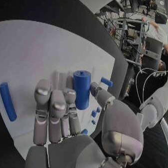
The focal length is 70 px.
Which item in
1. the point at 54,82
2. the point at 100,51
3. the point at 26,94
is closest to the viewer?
the point at 26,94

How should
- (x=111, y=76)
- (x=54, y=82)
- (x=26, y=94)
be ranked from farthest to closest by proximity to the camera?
(x=111, y=76) > (x=54, y=82) > (x=26, y=94)

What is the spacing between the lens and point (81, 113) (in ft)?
0.714

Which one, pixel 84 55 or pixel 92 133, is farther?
pixel 92 133

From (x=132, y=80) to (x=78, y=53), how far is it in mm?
1565

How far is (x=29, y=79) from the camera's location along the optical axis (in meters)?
0.088

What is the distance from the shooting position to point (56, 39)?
10.4 cm

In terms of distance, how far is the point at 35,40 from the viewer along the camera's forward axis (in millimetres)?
81

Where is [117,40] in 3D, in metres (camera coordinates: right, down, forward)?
(0.856, -0.935, 1.537)

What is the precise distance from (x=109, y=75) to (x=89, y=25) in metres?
0.201

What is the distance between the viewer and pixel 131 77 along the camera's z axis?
50.55 inches

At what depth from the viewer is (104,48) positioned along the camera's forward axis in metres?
0.217

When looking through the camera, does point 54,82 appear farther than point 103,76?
No

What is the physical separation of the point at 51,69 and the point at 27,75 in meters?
0.043

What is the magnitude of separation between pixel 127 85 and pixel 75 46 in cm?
136.8

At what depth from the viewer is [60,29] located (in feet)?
0.343

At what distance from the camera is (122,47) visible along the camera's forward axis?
1060 mm

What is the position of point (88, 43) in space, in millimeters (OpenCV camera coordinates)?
(10, -80, 158)

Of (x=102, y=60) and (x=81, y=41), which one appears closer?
(x=81, y=41)

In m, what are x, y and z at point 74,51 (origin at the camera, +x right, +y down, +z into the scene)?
(-0.020, -0.055, 0.138)

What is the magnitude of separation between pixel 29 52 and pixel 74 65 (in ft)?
0.300

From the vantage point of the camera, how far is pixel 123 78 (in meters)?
0.566

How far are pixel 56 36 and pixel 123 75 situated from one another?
23.46 inches
